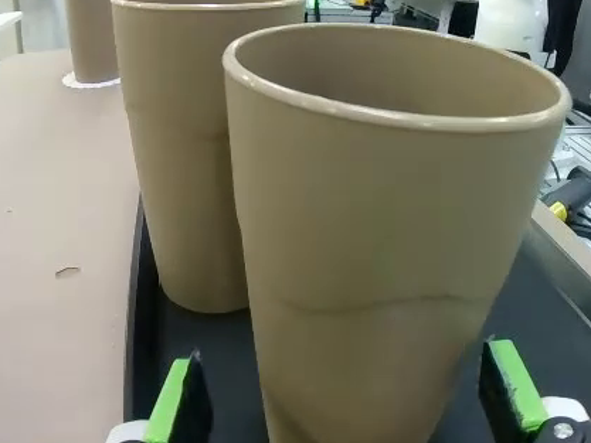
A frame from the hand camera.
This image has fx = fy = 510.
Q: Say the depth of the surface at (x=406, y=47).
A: 155 millimeters
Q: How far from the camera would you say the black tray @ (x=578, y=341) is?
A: 249 millimeters
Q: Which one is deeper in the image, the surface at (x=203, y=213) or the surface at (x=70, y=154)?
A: the surface at (x=70, y=154)
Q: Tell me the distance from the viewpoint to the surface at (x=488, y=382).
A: 132 millimeters
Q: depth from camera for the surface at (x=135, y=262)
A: 280 millimeters
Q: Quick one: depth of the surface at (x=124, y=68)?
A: 198 millimeters
